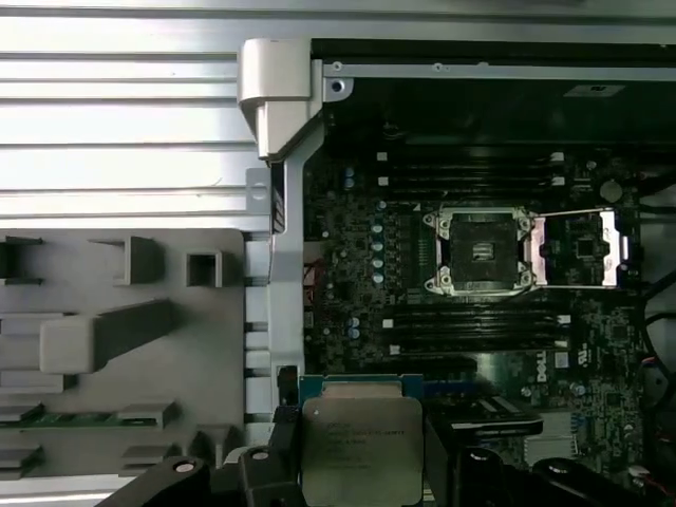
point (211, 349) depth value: 35.9 cm
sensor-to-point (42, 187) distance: 36.1 cm
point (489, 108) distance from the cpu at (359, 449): 21.9 cm
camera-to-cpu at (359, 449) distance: 14.7 cm
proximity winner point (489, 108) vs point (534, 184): point (489, 108)
